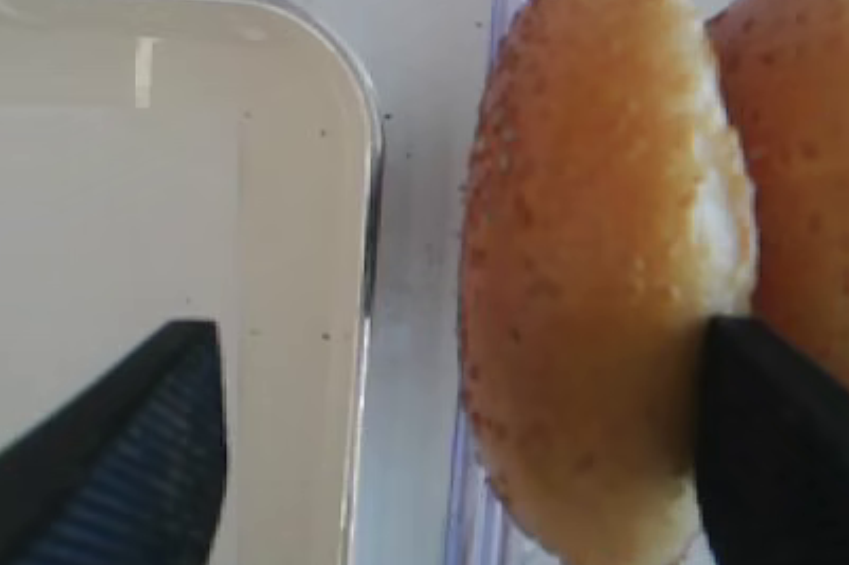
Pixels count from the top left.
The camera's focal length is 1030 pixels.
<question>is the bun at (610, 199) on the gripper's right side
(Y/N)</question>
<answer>Y</answer>
